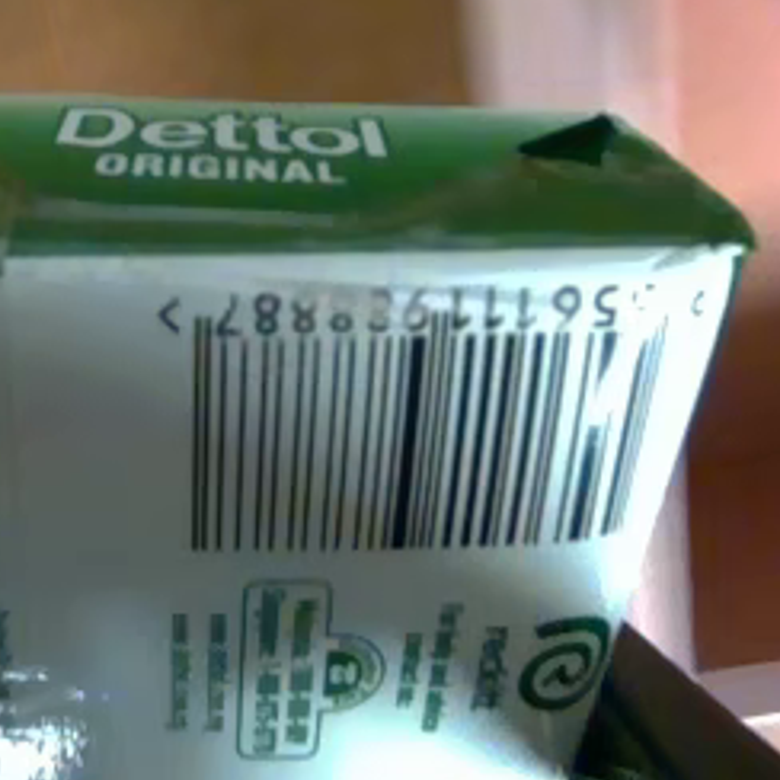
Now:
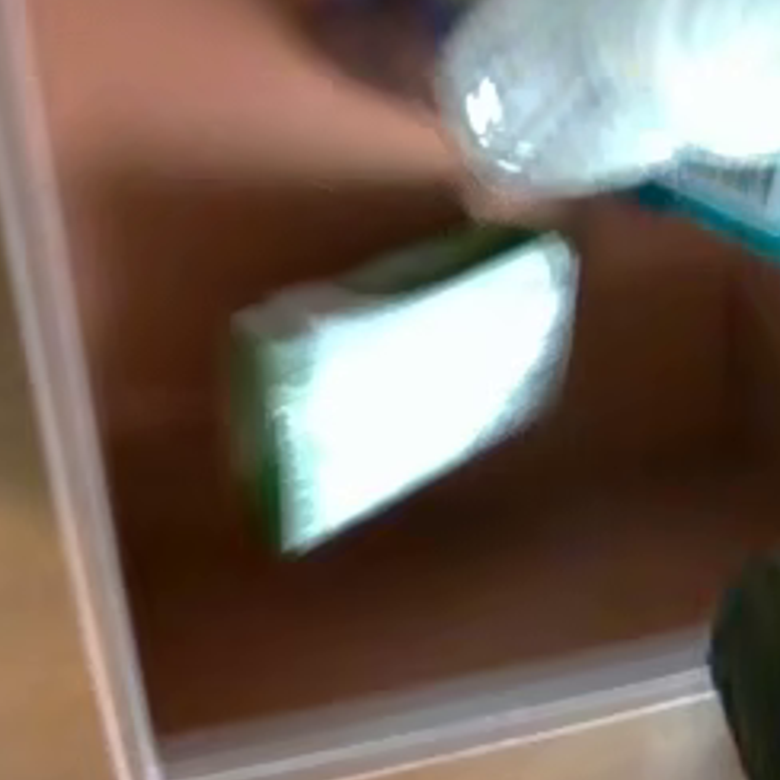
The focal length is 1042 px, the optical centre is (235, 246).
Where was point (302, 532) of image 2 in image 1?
hidden
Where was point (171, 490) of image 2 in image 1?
hidden
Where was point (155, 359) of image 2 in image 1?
hidden
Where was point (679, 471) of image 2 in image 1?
out of view
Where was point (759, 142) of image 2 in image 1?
out of view
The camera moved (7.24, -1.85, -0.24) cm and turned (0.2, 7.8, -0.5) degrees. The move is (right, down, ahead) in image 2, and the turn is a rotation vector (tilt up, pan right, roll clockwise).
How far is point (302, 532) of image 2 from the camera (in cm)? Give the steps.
Same point in image 1: hidden, so can't triangulate
Estimated depth ≈ 26.4 cm
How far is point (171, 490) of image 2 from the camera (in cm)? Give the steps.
Same point in image 1: hidden, so can't triangulate
Estimated depth ≈ 29.4 cm
